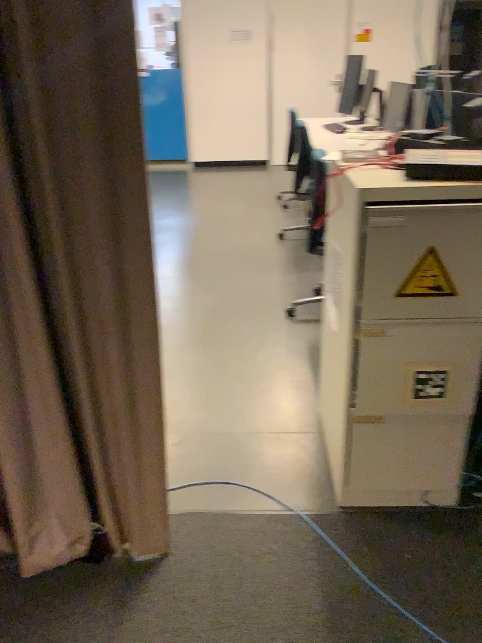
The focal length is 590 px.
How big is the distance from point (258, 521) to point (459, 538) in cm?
66

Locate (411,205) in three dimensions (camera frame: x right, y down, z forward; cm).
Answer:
(46, -31, 160)

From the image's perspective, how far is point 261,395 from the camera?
9.06 feet

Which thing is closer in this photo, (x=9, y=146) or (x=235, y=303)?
(x=9, y=146)

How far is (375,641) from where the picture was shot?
1.61 meters

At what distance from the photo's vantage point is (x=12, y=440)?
164 cm

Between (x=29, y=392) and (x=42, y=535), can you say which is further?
(x=42, y=535)

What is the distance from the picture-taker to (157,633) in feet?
5.39

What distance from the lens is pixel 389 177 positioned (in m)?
1.69

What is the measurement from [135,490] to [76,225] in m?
0.83

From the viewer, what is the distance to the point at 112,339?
1589mm

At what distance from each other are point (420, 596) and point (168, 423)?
123cm

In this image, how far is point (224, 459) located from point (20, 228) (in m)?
1.27

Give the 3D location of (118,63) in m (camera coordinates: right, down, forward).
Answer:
(-0.27, -0.57, 1.31)

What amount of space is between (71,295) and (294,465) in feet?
3.86

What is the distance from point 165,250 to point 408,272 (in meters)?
3.35

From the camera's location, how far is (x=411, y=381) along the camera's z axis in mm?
1821

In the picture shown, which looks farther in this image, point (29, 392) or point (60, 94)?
point (29, 392)

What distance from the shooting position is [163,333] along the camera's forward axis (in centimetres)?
338

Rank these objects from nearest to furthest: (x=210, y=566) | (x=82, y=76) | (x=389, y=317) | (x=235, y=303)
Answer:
(x=82, y=76)
(x=389, y=317)
(x=210, y=566)
(x=235, y=303)

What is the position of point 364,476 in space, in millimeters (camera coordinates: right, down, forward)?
(421, 530, 2037)

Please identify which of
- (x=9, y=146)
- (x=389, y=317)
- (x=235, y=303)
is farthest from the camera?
(x=235, y=303)

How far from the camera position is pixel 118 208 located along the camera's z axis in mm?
1443
